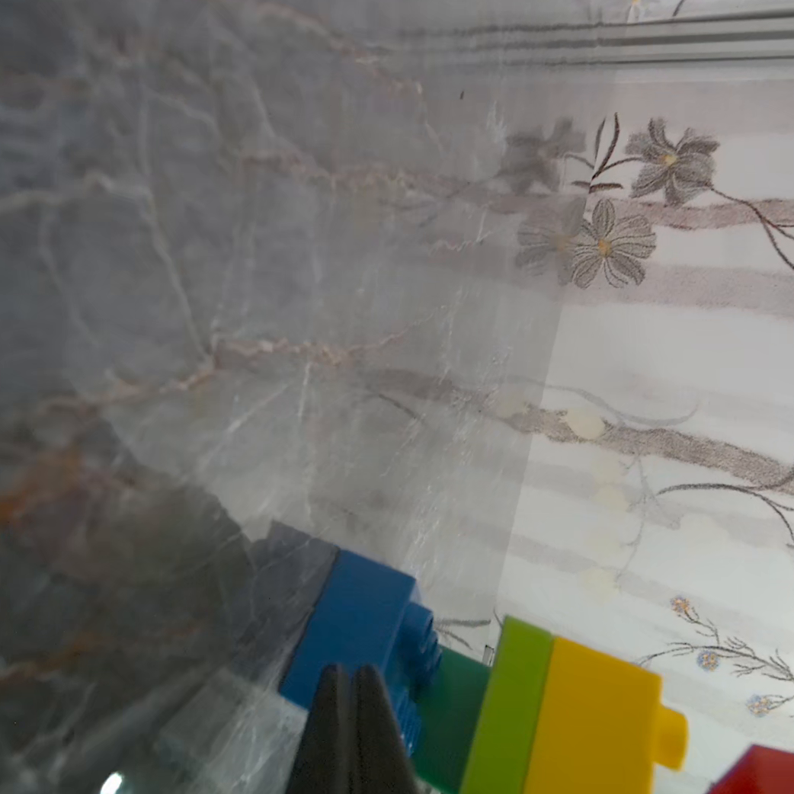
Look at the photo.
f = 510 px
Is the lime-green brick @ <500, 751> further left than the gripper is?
No

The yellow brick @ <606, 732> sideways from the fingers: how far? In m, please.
0.047 metres to the right.

